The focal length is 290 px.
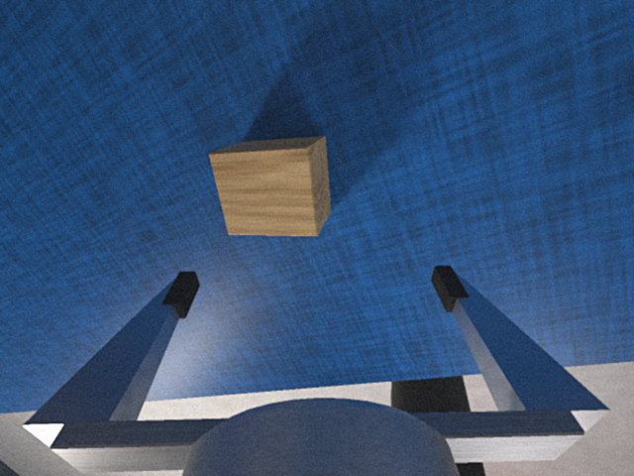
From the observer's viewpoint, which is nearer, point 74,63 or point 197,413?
point 74,63

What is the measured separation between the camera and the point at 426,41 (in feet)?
0.42

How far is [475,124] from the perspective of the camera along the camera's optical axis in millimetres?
139

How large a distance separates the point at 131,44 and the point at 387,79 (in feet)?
0.46

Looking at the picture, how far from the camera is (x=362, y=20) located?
0.13m

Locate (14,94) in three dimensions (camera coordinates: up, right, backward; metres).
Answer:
(0.095, -0.200, -0.193)

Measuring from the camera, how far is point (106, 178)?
20.6 centimetres

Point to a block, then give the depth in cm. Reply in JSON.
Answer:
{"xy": [273, 186], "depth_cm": 13.9}

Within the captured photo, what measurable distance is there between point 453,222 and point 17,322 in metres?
0.45

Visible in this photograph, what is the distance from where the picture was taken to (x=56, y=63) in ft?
0.58

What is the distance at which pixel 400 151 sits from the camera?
152mm

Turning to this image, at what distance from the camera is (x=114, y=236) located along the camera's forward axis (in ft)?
0.75

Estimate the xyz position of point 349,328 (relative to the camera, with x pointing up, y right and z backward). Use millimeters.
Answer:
(-66, 23, -213)

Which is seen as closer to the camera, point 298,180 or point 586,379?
point 298,180

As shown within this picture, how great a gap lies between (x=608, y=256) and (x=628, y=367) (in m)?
1.18

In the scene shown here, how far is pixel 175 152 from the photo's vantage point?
0.18 m

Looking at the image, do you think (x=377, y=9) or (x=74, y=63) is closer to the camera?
(x=377, y=9)

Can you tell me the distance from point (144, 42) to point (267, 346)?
22.0 centimetres
